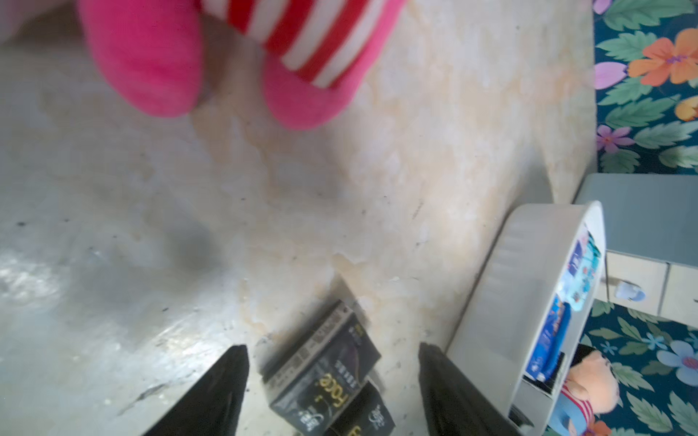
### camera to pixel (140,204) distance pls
Around 3.8 inches

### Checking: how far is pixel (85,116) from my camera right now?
Around 3.4 inches

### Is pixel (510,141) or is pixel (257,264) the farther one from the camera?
Pixel (510,141)

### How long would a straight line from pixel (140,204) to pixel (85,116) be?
Around 1.3 inches

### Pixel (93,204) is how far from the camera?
Around 3.6 inches

